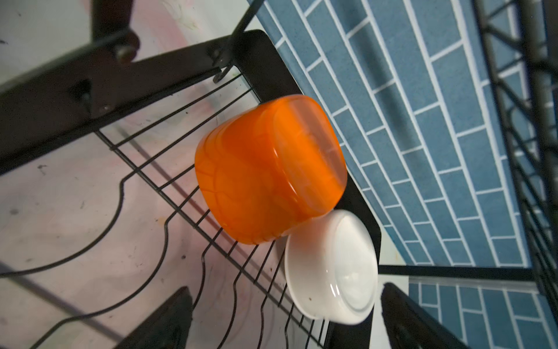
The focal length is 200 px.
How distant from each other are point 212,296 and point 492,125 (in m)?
0.430

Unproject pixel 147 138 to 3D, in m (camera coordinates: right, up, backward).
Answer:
(-0.113, 0.033, -0.164)

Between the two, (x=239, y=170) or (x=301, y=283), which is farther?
(x=301, y=283)

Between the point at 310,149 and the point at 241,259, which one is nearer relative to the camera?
the point at 310,149

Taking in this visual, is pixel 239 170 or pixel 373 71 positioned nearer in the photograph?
pixel 239 170

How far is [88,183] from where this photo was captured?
133 millimetres

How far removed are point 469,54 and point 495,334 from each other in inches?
19.86

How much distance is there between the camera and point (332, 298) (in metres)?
0.169

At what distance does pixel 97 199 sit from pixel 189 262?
7.6cm

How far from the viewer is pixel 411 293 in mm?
546

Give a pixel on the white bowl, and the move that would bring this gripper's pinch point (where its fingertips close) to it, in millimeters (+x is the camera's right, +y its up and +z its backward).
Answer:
(332,268), offset (44, -21, -78)

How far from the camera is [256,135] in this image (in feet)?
0.385

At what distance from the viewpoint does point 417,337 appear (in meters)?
0.068

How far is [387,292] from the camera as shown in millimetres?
86

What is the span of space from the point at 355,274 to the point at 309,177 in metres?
0.123

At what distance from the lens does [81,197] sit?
129mm

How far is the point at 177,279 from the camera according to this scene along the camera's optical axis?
0.152 metres

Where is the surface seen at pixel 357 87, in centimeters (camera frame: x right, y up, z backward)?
(13.2, 15.1, -34.1)
